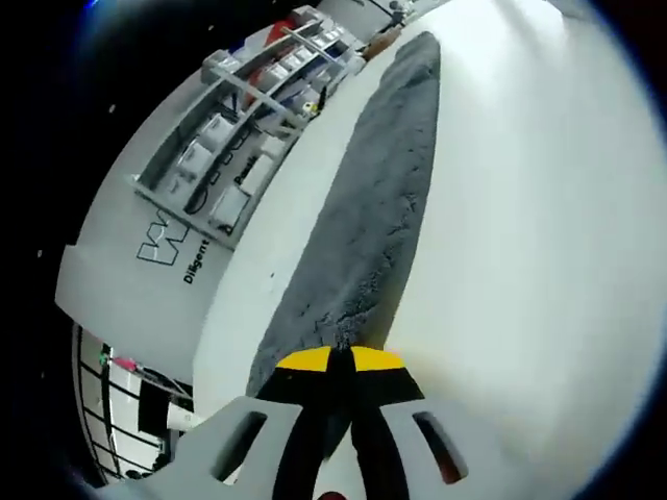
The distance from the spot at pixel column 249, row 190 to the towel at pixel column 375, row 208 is 214 centimeters.
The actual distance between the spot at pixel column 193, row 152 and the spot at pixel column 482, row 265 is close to 215 centimeters.
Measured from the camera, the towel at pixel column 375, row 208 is 17 centimeters away.
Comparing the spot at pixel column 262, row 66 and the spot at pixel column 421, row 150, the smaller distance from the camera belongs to the spot at pixel column 421, row 150.
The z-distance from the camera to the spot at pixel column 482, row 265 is 9 centimeters.
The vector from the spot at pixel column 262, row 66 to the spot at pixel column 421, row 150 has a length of 382 centimeters.
